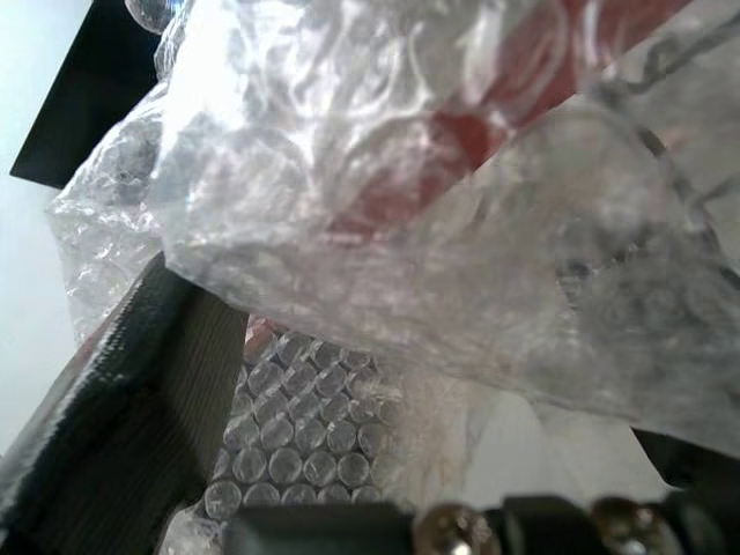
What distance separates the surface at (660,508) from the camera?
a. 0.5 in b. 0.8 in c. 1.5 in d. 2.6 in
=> d
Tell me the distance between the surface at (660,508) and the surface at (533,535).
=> 0.8 in
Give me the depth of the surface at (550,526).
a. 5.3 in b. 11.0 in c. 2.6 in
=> c
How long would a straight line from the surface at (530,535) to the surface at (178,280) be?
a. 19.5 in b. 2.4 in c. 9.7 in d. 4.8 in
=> b
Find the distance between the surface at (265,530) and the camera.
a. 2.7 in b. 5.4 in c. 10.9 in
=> a
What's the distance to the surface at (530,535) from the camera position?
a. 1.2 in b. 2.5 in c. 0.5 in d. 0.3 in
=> b
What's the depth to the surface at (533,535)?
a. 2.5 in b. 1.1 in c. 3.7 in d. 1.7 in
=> a
